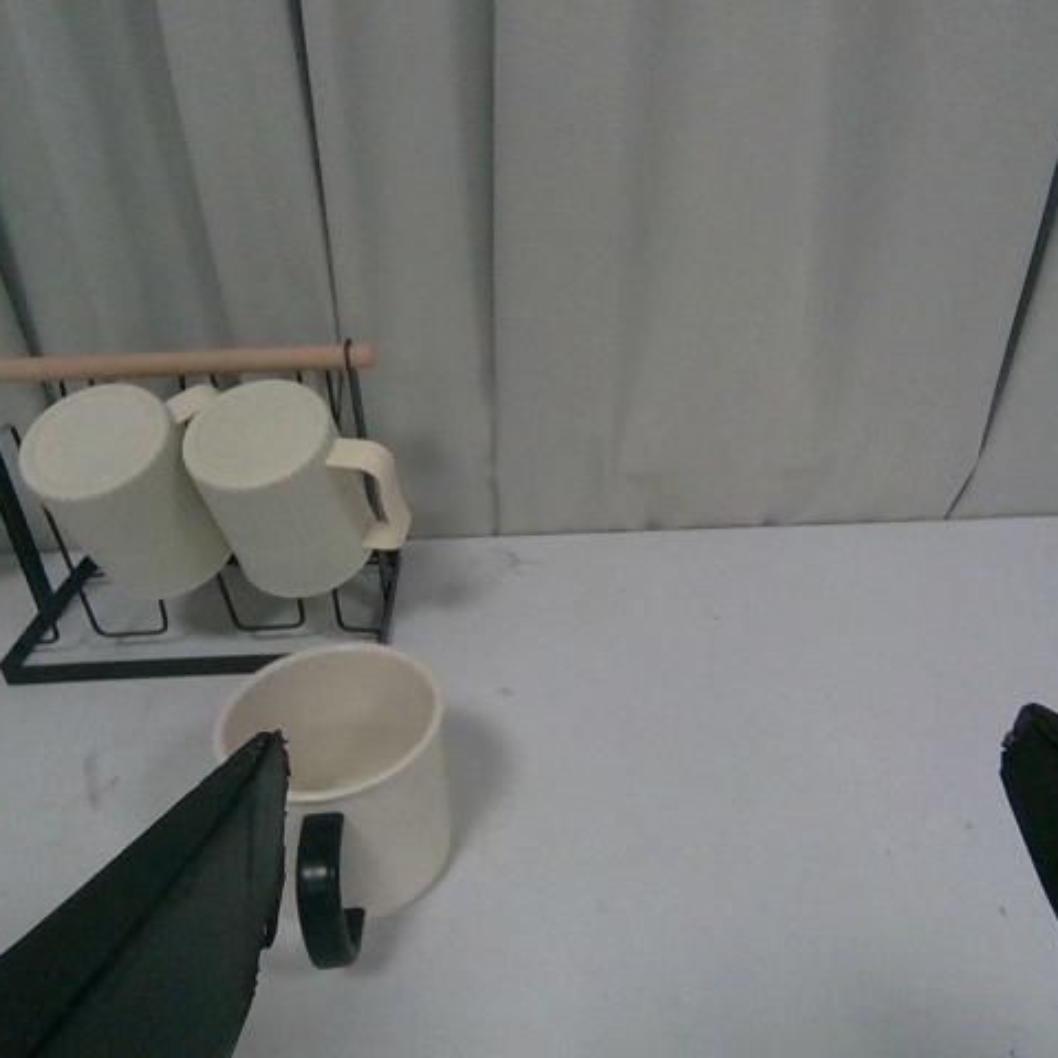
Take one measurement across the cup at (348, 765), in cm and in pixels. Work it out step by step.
True size ≈ 11.7 cm
Edges: (297, 656), (411, 900)
Apparent size = √((411 - 297)² + (900 - 656)²) = 269 px
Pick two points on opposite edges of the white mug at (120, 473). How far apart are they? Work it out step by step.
True size ≈ 11.5 cm
Edges: (111, 383), (133, 594)
Apparent size = √((133 - 111)² + (594 - 383)²) = 212 px
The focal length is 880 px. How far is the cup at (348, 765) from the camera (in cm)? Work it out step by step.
Depth = focal length · true size / apparent size = 880 · 11.7 / 269 = 38.3 cm
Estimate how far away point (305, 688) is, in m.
0.40
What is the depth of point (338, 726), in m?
0.41
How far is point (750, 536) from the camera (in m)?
0.65
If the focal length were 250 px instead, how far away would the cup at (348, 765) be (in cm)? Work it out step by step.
Depth = focal length · true size / apparent size = 250 · 11.7 / 269 = 10.9 cm
